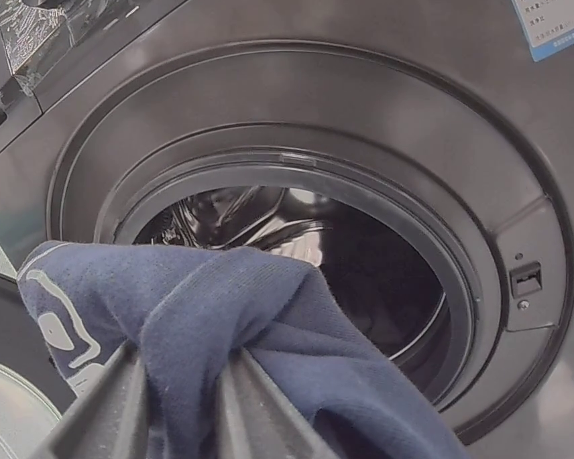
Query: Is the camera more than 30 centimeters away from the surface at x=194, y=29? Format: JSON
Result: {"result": false}
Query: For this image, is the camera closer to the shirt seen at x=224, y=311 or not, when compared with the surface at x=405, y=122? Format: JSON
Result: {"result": true}
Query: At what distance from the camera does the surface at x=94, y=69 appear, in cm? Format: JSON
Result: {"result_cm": 19.2}
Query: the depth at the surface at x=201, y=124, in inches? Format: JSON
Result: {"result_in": 8.5}
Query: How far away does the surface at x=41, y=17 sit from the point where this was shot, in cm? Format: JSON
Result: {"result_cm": 16.9}
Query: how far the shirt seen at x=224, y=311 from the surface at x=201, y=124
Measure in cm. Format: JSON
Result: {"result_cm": 16.6}
